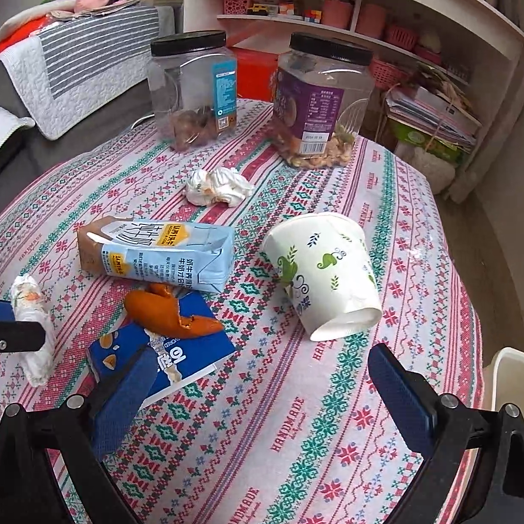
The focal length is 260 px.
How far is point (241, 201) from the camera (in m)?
0.247
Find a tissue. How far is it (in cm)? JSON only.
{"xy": [225, 185], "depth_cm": 23.4}
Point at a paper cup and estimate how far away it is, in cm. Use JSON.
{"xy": [319, 255], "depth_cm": 16.8}
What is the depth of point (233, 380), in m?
0.167
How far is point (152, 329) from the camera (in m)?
0.157
